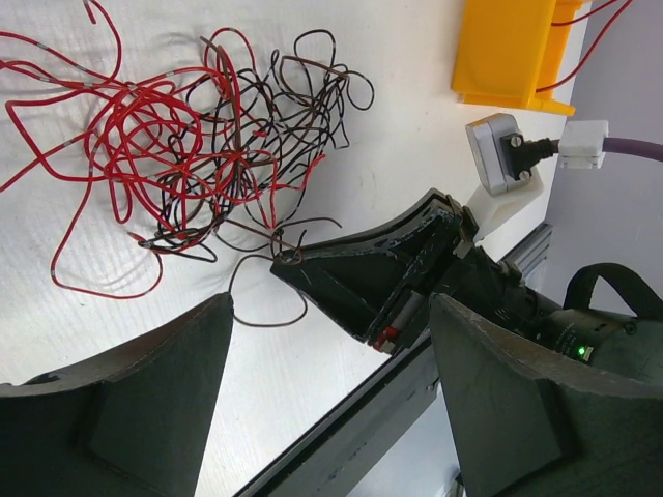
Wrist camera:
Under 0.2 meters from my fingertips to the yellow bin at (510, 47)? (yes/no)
No
